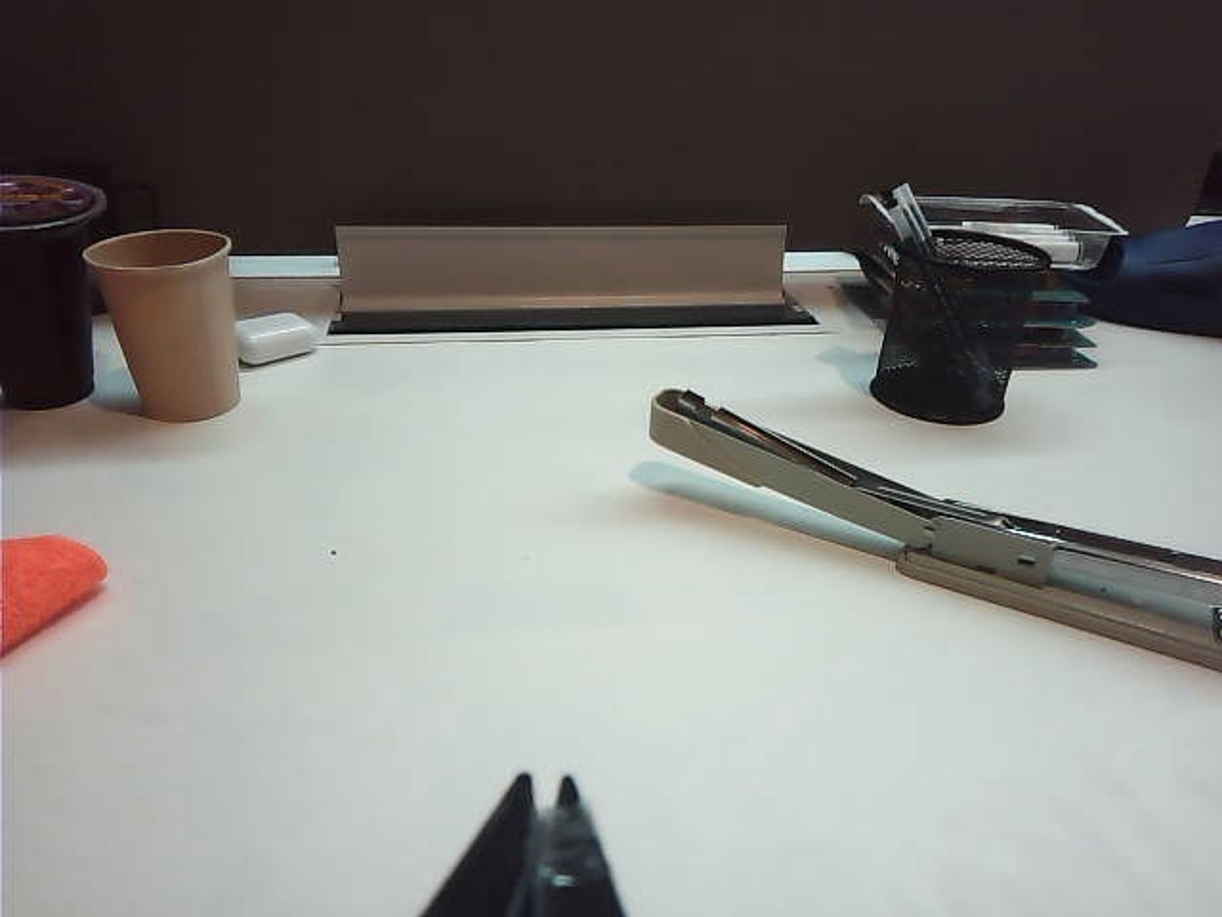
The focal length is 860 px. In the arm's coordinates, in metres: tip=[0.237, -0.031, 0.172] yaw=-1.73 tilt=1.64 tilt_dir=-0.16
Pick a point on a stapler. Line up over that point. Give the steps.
Stapler: pixel (955, 537)
Spot straight below the gripper: below the image
Gap right in the image ≈ 0.151 m
Gap up in the image ≈ 0.265 m
Image right, in the arm's axes = (cos(yaw), sin(yaw)) = (cos(-1.73), sin(-1.73)) = (-0.159, -0.987)
Image up, in the arm's axes = (-sin(yaw), cos(yaw)) = (0.987, -0.159)
Move = gap right · image right + gap up · image up = 0.151 · (-0.159, -0.987) + 0.265 · (0.987, -0.159) = (0.238, -0.191) m
Goal = tip + move = (0.237, -0.031) + (0.238, -0.191) = (0.475, -0.222) m
Length of the move = √(0.238² + (-0.191)²) = 0.305 m
Already lined up (within 0.02 m)? 0.305 ≥ 0.02, so no
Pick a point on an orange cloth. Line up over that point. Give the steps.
Orange cloth: pixel (42, 583)
Spot straight below the gripper: below the image
Gap right in the image ≈ -0.221 m
Gap up in the image ≈ 0.215 m
Image right, in the arm's axes = (cos(yaw), sin(yaw)) = (cos(-1.73), sin(-1.73)) = (-0.159, -0.987)
Image up, in the arm's axes = (-sin(yaw), cos(yaw)) = (0.987, -0.159)
Move = gap right · image right + gap up · image up = -0.221 · (-0.159, -0.987) + 0.215 · (0.987, -0.159) = (0.247, 0.184) m
Goal = tip + move = (0.237, -0.031) + (0.247, 0.184) = (0.484, 0.153) m
Length of the move = √(0.247² + 0.184²) = 0.308 m
Already lined up (within 0.02 m)? 0.308 ≥ 0.02, so no
